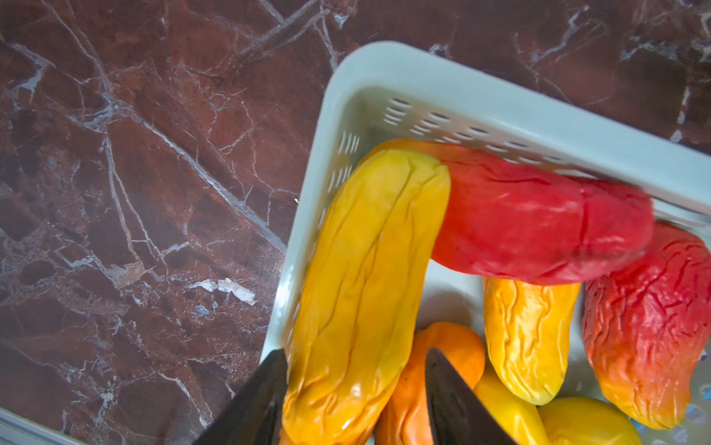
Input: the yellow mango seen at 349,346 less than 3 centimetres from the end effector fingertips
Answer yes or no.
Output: Yes
